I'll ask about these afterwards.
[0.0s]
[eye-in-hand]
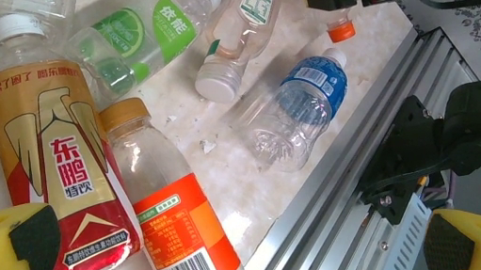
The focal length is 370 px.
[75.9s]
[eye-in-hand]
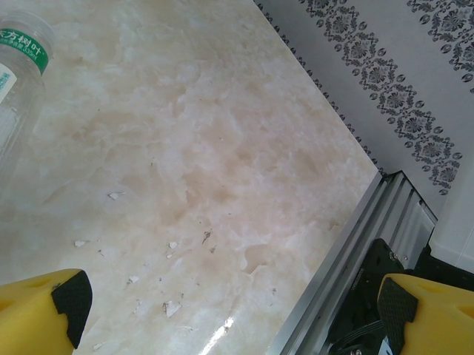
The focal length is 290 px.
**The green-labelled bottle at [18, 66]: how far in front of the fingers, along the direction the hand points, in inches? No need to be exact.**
6 inches

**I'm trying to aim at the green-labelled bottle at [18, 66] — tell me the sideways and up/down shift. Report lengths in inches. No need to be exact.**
left 6 inches, up 2 inches

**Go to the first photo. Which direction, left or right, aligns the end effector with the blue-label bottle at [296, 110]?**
right

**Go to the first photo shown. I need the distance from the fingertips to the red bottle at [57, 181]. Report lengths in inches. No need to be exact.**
6 inches

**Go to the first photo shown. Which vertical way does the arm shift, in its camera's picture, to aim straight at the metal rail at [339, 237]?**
down

